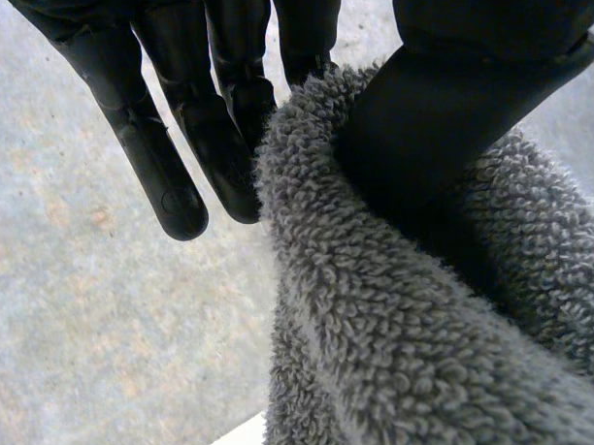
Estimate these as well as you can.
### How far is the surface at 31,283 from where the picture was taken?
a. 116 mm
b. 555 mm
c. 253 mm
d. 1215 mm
b. 555 mm

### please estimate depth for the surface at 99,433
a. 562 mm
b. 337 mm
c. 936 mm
a. 562 mm

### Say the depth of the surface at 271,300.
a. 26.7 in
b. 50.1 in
a. 26.7 in

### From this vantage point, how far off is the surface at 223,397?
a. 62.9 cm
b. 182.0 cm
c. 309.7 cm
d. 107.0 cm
a. 62.9 cm

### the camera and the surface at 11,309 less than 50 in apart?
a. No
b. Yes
b. Yes

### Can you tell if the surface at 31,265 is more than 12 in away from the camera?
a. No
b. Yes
b. Yes

